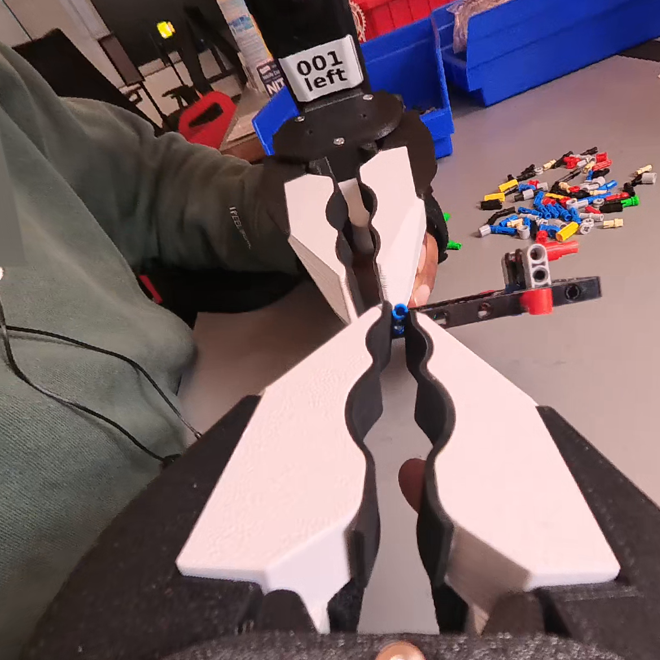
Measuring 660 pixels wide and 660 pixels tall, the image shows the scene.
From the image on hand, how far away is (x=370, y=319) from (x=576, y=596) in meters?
0.082

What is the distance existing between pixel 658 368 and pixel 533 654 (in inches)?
7.99

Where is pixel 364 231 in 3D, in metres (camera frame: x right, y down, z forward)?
(0.022, -0.053, 0.257)

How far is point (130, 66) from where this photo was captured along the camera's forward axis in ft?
11.717

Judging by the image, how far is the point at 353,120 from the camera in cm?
24.9

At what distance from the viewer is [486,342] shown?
0.854 ft

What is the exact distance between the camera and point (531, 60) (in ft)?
1.814

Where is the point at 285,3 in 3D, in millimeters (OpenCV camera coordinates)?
(-16, -147, 221)

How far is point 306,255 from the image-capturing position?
0.675ft

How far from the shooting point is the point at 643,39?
53.8 centimetres

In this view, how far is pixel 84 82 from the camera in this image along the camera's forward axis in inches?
50.71

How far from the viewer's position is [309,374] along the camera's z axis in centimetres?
10.4

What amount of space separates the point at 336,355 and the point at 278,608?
60 millimetres

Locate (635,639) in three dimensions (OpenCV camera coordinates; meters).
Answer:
(0.038, 0.038, 0.048)

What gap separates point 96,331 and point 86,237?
84mm

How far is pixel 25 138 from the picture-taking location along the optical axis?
32.4 centimetres
